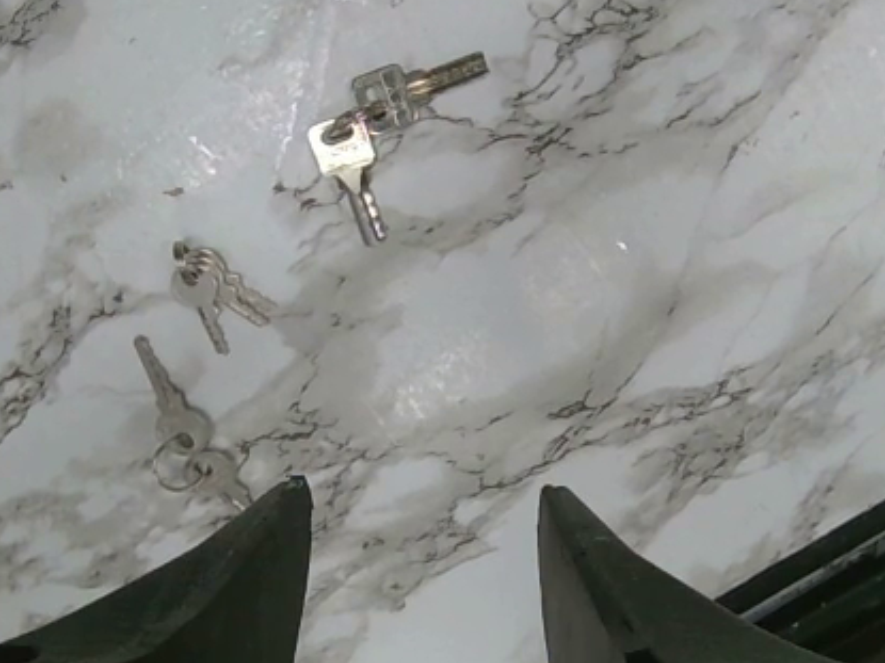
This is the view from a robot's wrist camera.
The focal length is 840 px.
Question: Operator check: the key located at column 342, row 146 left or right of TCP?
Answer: Going by the photo, left.

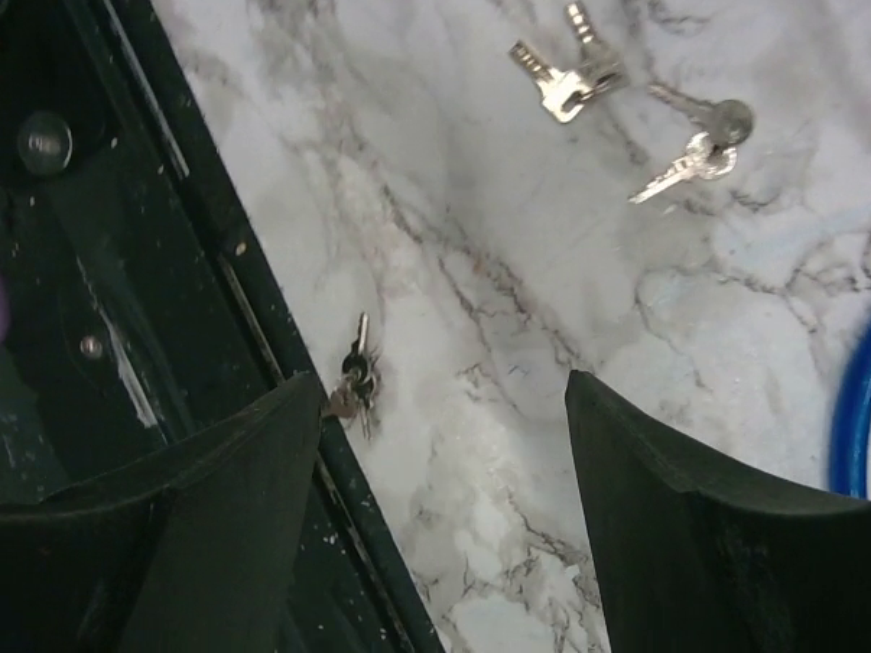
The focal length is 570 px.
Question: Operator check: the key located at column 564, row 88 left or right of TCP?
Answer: Going by the photo, right.

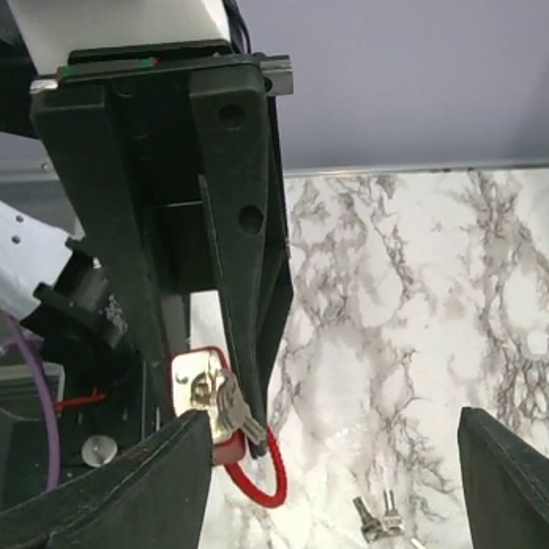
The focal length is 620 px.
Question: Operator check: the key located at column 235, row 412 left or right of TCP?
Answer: Going by the photo, left.

